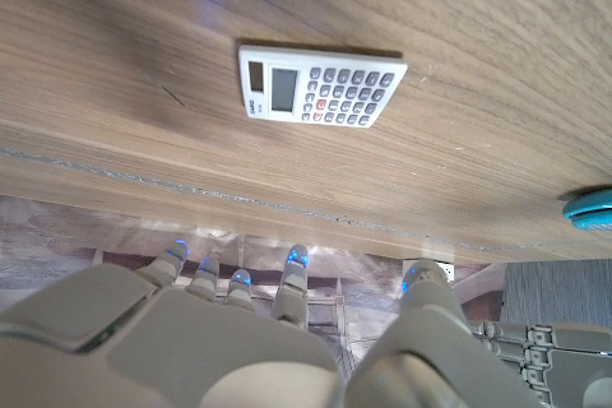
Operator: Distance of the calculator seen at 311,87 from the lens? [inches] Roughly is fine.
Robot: 6
